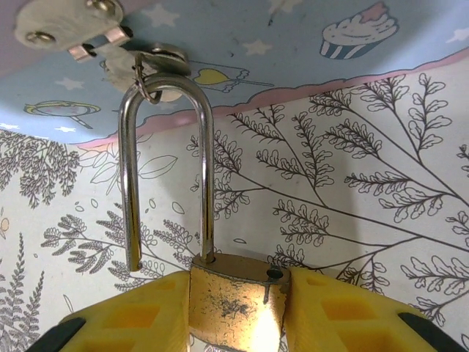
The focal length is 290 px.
Operator: In this picture, the pale blue tin @ (293, 44) is left of the gripper or right?
Robot: Right.
Operator: Estimate depth: the pale blue tin @ (293, 44). No need to be exact.
Robot: 7 centimeters.
Operator: Could you estimate how far the padlock @ (236, 304) is from the fingertips of the gripper? No need to be exact.
Robot: 1 centimeter.
